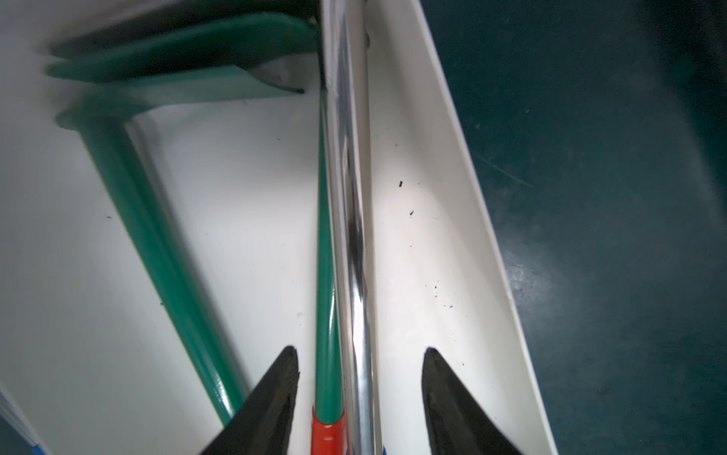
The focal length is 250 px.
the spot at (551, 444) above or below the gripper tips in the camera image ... below
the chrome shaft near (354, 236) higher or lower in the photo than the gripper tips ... higher
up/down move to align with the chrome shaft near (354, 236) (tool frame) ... 2.9 centimetres up
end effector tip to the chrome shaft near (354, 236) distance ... 4.9 centimetres
